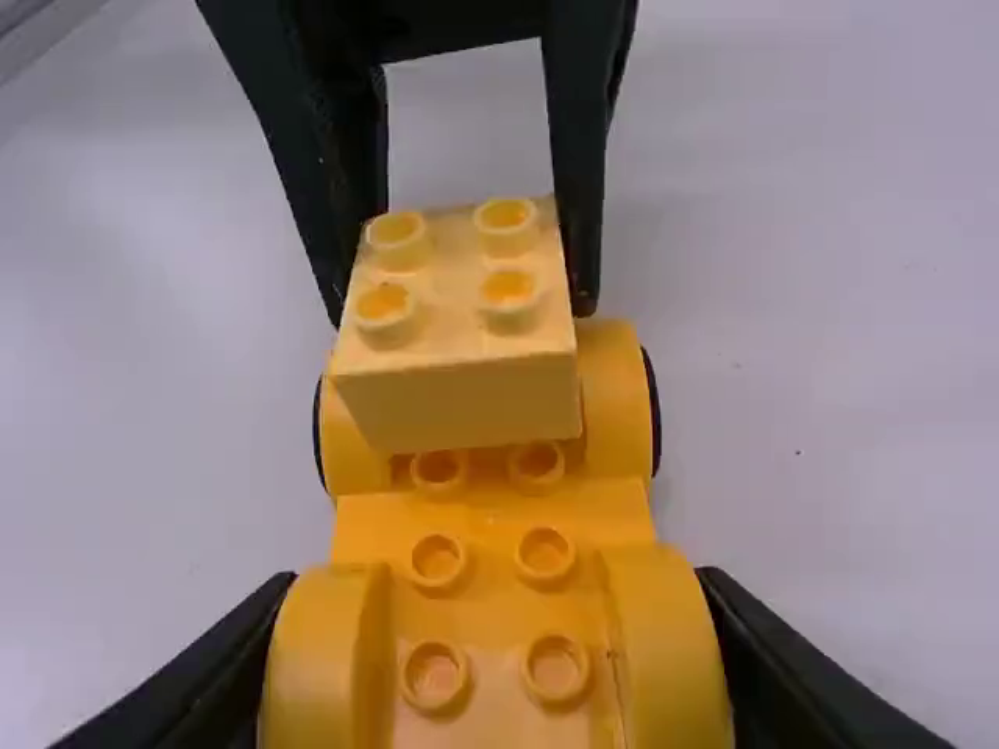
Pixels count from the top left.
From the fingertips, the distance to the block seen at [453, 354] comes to 4.2 centimetres.
